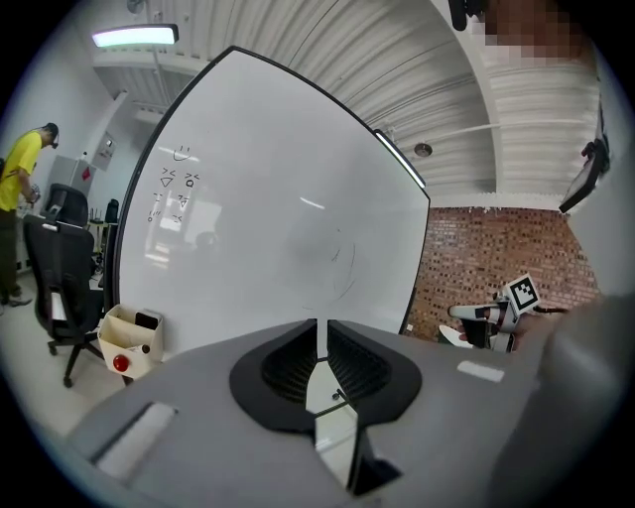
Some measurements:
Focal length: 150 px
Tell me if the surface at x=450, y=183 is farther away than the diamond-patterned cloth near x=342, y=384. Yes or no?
I don't see a diamond-patterned cloth.

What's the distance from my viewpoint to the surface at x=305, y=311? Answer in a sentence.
The depth of the surface at x=305, y=311 is 40.4 cm.

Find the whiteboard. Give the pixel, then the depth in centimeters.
x=278, y=229, 34.2 cm

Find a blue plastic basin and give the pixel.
I don't see any blue plastic basin in this image.

